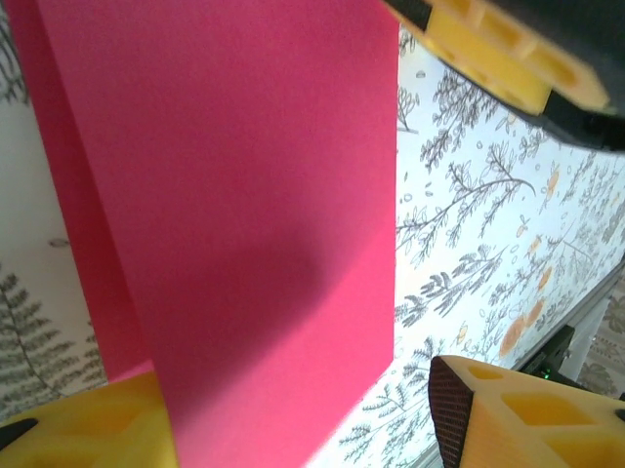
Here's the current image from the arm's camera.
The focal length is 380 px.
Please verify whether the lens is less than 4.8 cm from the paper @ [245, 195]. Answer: No
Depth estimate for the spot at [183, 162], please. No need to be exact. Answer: 8 cm
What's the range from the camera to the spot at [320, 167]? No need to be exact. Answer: 11 cm
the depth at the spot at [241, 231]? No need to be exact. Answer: 9 cm
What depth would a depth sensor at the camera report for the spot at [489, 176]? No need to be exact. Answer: 19 cm
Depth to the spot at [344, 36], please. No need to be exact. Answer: 10 cm
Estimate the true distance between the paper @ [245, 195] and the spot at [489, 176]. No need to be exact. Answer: 14 cm
